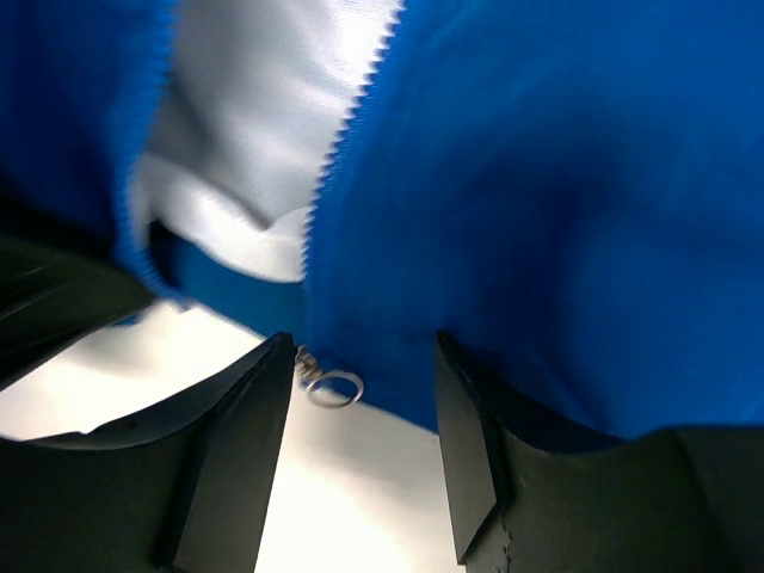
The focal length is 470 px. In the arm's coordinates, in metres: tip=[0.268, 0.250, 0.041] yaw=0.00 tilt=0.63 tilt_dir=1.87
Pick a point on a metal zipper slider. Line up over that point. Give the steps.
Metal zipper slider: pixel (312, 375)
Going straight down, the gripper lands at: (370, 333)
Gap right in the image ≈ -0.025 m
Gap up in the image ≈ -0.023 m
Image right, in the arm's axes = (cos(yaw), sin(yaw)) = (cos(0.00), sin(0.00)) = (1.000, 0.000)
Image up, in the arm's axes = (-sin(yaw), cos(yaw)) = (0.000, 1.000)
Move = gap right · image right + gap up · image up = -0.025 · (1.000, 0.000) + (-0.023) · (0.000, 1.000) = (-0.025, -0.023) m
Target = tip + move = (0.268, 0.250) + (-0.025, -0.023) = (0.243, 0.227) m
Distance to move = √((-0.025)² + (-0.023)²) = 0.034 m
Lined up already (within 0.02 m)? 0.034 ≥ 0.02, so no
